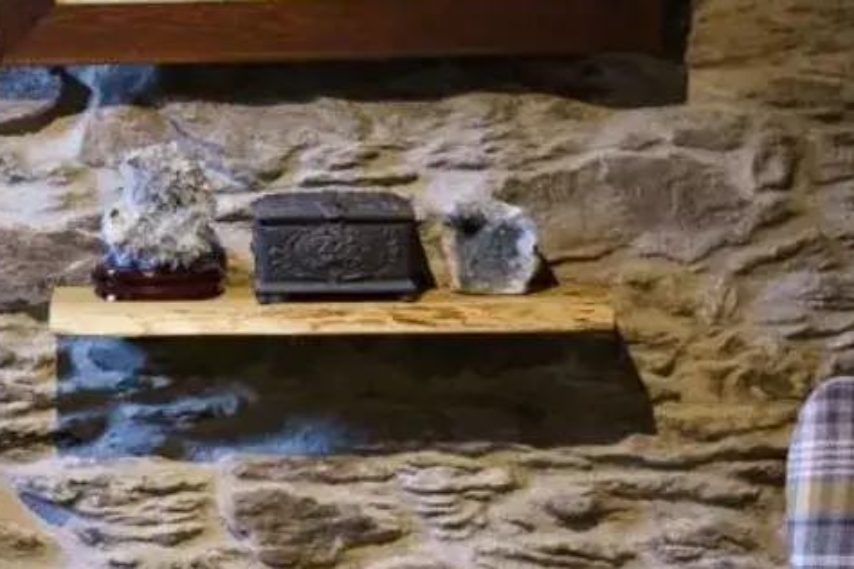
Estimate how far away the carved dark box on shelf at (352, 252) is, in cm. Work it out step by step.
Opposite edges: (251, 244), (423, 244)
Actual size ≈ 21.6 cm
Size in the image = 423 − 251 = 172 px
Focal length ≈ 2920 px
Distance from the camera = focal length × actual size / size in the image = 2920 × 21.6 / 172 = 366.7 cm
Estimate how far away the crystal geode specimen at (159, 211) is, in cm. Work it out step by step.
Opposite edges: (159, 143), (159, 299)
Actual size ≈ 19.7 cm
Size in the image = 299 − 143 = 156 px
Distance from the camera = focal length × actual size / size in the image = 2920 × 19.7 / 156 = 368.7 cm
